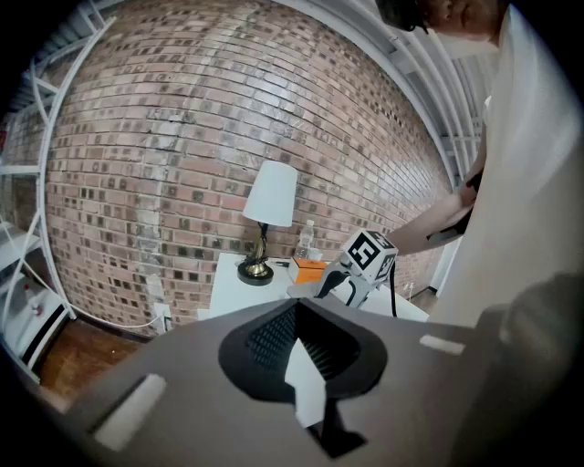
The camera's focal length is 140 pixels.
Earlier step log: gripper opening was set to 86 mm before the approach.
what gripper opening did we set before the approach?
The gripper opening was set to 86 mm.
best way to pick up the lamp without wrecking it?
Grip it by the dark metal stem or base rather than the shade, keep it upright, and watch for a power cord.
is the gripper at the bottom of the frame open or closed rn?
It looks closed, with the two dark ribbed fingers brought together or nearly so.
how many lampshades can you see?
There is one lampshade in view.
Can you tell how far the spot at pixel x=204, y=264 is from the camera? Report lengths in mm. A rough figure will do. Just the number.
613
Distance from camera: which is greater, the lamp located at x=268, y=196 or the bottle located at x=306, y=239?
bottle
